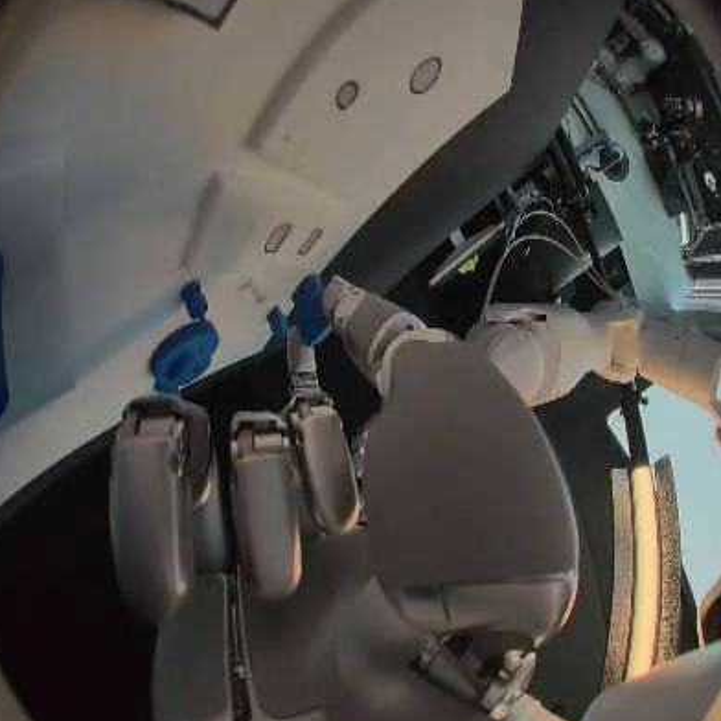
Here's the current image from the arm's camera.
which is nearer, the spot at (365, 184) or the spot at (144, 308)
=> spot at (144, 308)
What's the distance to the gear at (183, 355) from the camera position? Give it in centimeters. Digits only.
=> 16.8
For this image, determine the depth of the spot at (348, 173). Give it in centimeters. Digits only.
=> 15.1
Tell me how far it is between the spot at (289, 186) and the gear at (183, 355). Give it in centimeters. Digits only.
=> 13.2
Depth of the spot at (398, 120) from the viewer? Give it in centimeters. Digits only.
=> 12.9
I'd like the distance from the camera to the spot at (479, 160). Give it in centimeters. Digits only.
=> 26.3
How far off is the spot at (346, 269) from whoever took this picture? Give it in centimeters. Digits only.
=> 32.1
